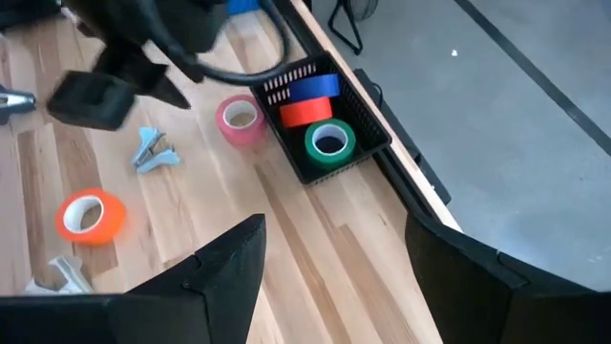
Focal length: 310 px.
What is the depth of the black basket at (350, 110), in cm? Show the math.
True size ≈ 11.6 cm
Edges: (278, 138), (359, 94)
Apparent size = √((359 - 278)² + (138 - 94)²) = 92 px
Depth = focal length · true size / apparent size = 310 · 11.6 / 92 = 39.1 cm
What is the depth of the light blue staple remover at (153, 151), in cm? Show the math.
True size ≈ 4.9 cm
Edges: (146, 127), (157, 165)
Apparent size = √((157 - 146)² + (165 - 127)²) = 40 px
Depth = focal length · true size / apparent size = 310 · 4.9 / 40 = 38.0 cm
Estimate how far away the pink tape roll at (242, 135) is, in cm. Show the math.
True size ≈ 6.8 cm
Edges: (229, 97), (252, 144)
Apparent size = √((252 - 229)² + (144 - 97)²) = 52 px
Depth = focal length · true size / apparent size = 310 · 6.8 / 52 = 40.5 cm
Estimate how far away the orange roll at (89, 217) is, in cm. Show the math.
True size ≈ 6.7 cm
Edges: (62, 204), (118, 231)
Apparent size = √((118 - 62)² + (231 - 204)²) = 62 px
Depth = focal length · true size / apparent size = 310 · 6.7 / 62 = 33.5 cm
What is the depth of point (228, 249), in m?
0.076
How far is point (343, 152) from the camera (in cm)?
36.4
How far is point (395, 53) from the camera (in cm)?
158.8
